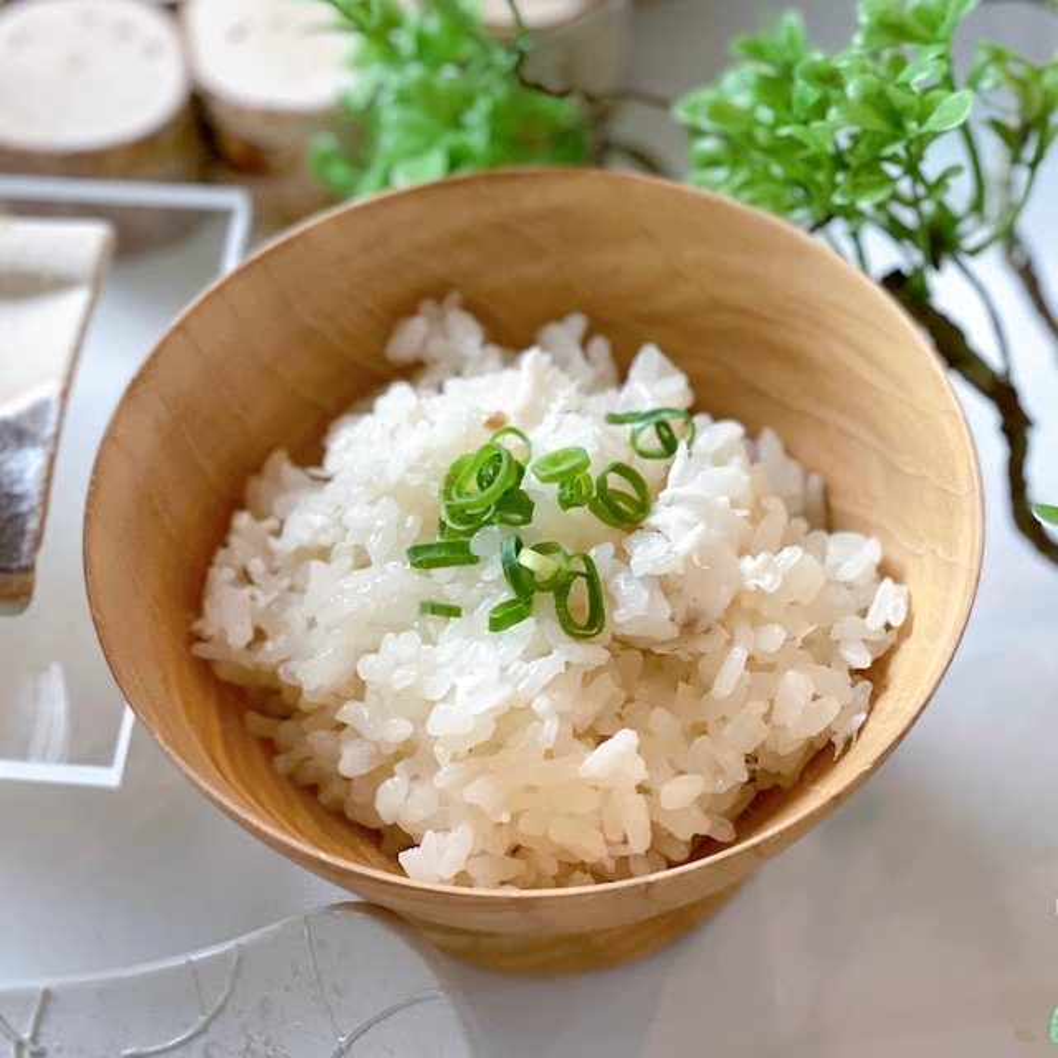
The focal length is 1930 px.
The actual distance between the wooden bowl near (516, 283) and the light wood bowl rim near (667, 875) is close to 0.106 meters.
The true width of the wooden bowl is 0.114 meters.
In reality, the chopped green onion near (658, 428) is 0.007 meters wide.
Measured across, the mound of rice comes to 0.091 meters.
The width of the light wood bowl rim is 0.106 meters.
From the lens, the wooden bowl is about 0.296 meters away.
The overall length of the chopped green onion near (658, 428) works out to 0.012 meters.
